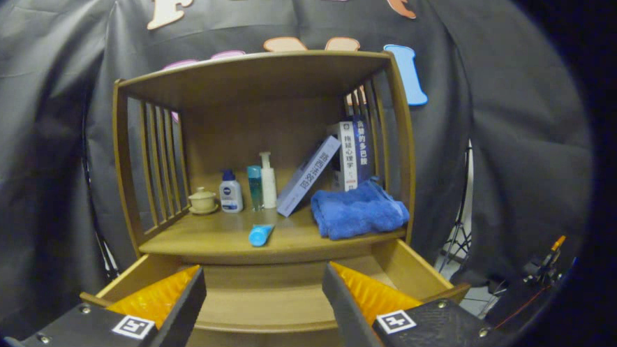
camera to the surface at <444, 114> distance pls
Use a full sentence. The z-distance from the camera to the surface at <444, 114> is 32.2 in.
The surface at <243, 250> — depth? Use a full sentence. From the lens, the surface at <243, 250> is about 14.6 in away.
What distance separates the surface at <197, 130> from the camera? Use a full sentence. The camera's distance to the surface at <197, 130> comes out to 26.6 in.
The surface at <139, 100> is further than the surface at <103, 319> by how much? Use a full sentence. The surface at <139, 100> is more remote from the camera than the surface at <103, 319> by 14.2 in.
Using depth, how far is the surface at <103, 319> from the surface at <243, 250>? Use a full sentence. Going straight from the surface at <103, 319> to the surface at <243, 250> covers 13.5 in.
